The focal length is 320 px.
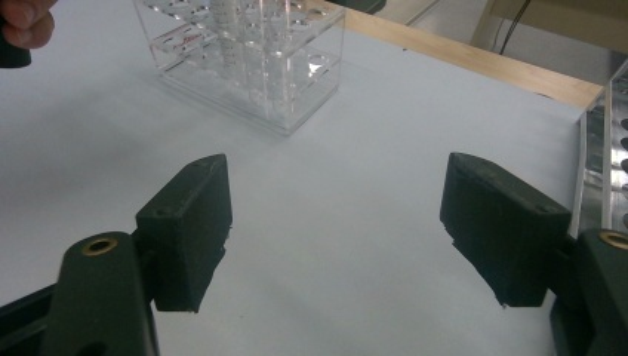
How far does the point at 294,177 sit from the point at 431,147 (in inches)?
4.50

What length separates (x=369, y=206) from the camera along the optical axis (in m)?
0.219

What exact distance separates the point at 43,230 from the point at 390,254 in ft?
0.696

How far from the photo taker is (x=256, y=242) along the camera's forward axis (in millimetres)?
197

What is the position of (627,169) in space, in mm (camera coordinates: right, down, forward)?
(186, -5, 191)

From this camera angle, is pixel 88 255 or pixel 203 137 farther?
pixel 203 137

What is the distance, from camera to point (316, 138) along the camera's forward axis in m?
0.260

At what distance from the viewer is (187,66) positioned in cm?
31.5

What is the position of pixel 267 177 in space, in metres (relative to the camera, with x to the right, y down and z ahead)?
(-0.033, 0.000, 0.232)

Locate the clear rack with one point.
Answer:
(252,67)

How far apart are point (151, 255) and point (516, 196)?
8.6 centimetres

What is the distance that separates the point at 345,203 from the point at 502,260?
14.2cm

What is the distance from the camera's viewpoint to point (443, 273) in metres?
0.190

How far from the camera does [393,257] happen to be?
0.195m

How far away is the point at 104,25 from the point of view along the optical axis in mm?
366

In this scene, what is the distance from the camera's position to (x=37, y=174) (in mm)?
224

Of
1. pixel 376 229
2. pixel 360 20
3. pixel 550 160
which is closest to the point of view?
pixel 376 229

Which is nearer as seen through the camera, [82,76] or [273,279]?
[273,279]
